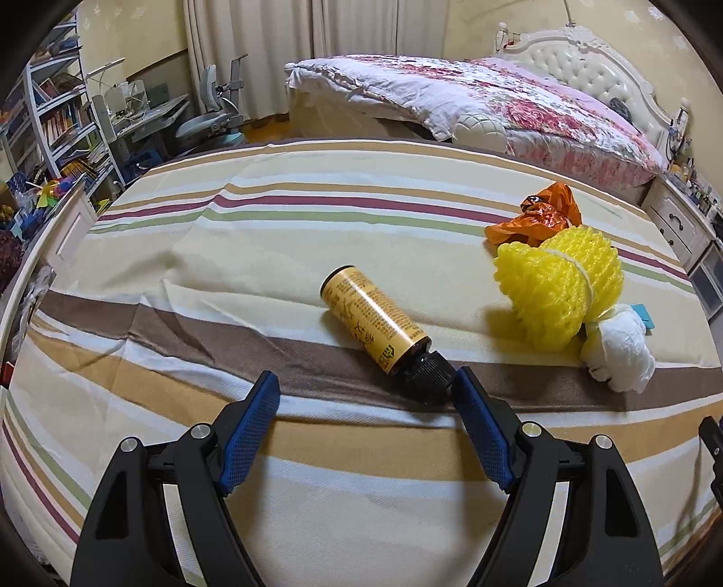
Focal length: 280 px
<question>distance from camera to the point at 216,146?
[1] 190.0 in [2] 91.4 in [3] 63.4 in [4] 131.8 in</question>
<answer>3</answer>
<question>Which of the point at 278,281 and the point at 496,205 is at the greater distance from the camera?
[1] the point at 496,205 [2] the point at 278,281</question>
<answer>1</answer>
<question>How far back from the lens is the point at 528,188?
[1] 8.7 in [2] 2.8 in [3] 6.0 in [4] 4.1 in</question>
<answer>1</answer>
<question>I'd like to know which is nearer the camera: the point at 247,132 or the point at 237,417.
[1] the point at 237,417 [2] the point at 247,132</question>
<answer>1</answer>
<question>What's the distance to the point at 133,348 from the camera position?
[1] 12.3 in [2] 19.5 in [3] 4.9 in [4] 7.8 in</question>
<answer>3</answer>
